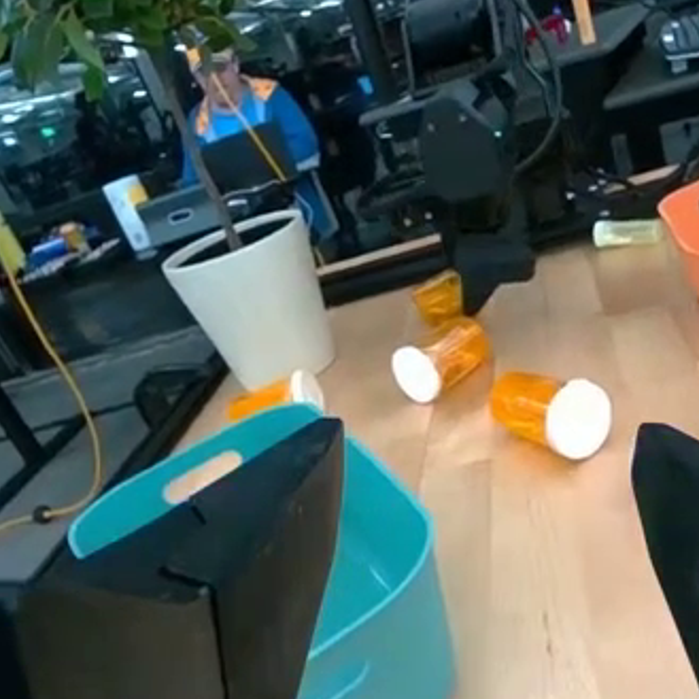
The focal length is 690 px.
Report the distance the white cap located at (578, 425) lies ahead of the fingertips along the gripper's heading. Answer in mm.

276 mm

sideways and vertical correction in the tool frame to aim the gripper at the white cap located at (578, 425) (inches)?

Right 3.1 in and down 5.4 in

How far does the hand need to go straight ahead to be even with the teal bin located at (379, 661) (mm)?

99 mm

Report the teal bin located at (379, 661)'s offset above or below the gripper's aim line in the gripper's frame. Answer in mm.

Down 142 mm

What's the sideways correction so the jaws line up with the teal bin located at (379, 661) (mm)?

Left 29 mm

